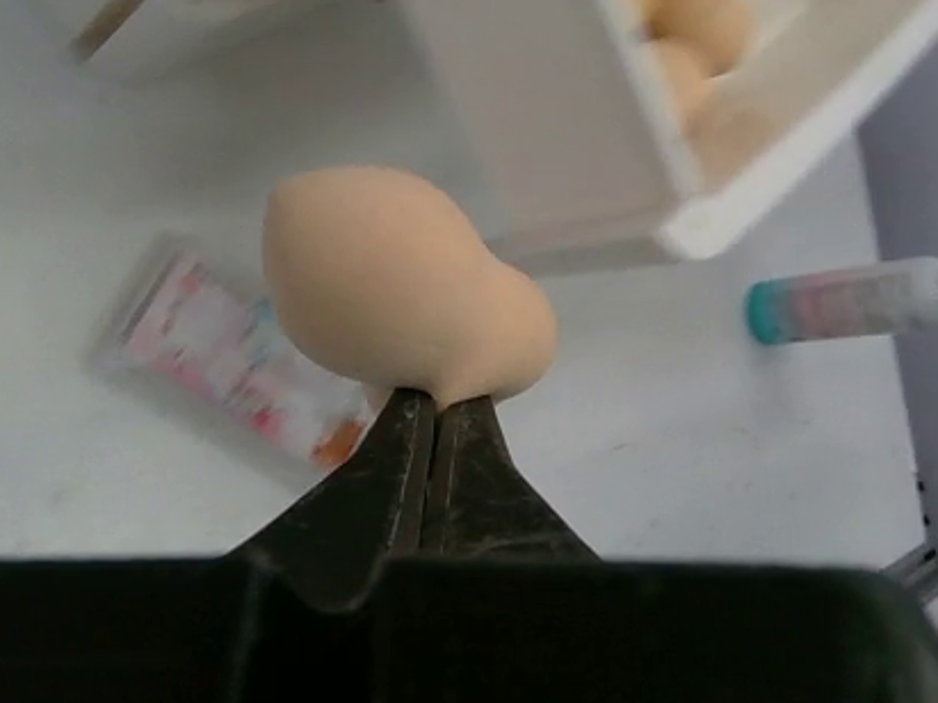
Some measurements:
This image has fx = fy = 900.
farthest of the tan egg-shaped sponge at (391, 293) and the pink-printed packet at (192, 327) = the pink-printed packet
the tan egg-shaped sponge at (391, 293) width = 3.2 centimetres
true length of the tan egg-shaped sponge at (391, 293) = 4.9 centimetres
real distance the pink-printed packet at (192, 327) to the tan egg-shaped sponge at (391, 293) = 23.8 centimetres
